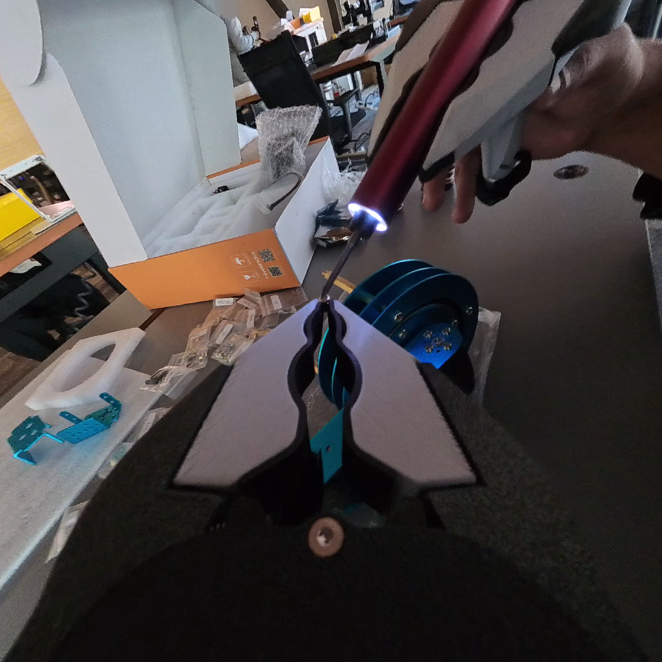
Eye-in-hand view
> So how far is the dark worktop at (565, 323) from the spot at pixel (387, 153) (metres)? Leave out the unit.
0.228
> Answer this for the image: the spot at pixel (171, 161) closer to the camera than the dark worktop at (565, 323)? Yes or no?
No.
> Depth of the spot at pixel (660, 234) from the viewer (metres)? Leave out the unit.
1.253
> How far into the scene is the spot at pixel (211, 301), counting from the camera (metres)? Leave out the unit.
0.477
